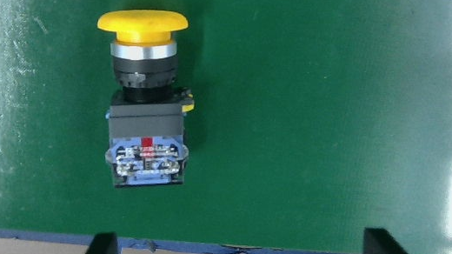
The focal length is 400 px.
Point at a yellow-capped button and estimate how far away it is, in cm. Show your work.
Location: (137, 27)
Endpoints: (98, 27), (187, 27)
Size in the image = 187 - 98 = 89 px
Real size: about 4.0 cm
Distance from the camera = focal length * real size / size in the image = 400 * 4.0 / 89 = 18.0 cm
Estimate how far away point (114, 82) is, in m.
0.20
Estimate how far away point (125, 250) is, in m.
0.30
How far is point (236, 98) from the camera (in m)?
0.21
